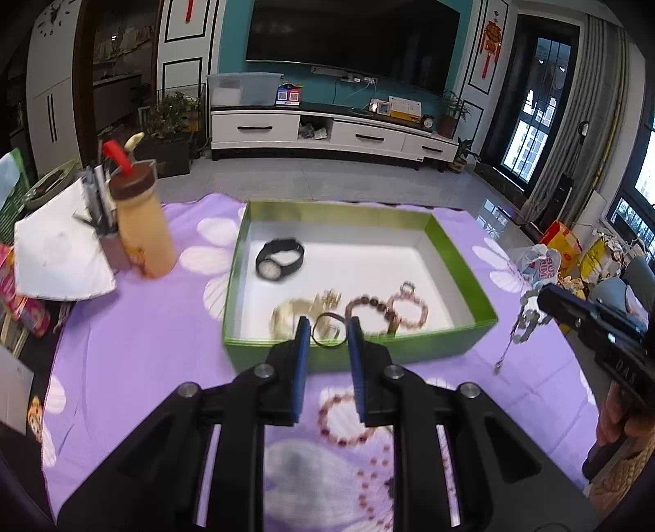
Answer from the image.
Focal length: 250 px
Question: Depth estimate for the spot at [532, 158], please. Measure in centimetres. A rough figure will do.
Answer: Around 194 cm.

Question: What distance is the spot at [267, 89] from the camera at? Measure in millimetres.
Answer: I'd say 1343 mm.

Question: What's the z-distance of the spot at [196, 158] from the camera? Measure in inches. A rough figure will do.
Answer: I'd say 62 in.

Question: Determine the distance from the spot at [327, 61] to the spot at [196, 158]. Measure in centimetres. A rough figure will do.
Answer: Estimated: 123 cm.

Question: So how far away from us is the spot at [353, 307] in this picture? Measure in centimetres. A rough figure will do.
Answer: Roughly 31 cm.

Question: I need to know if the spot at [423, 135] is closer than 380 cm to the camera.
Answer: Yes.

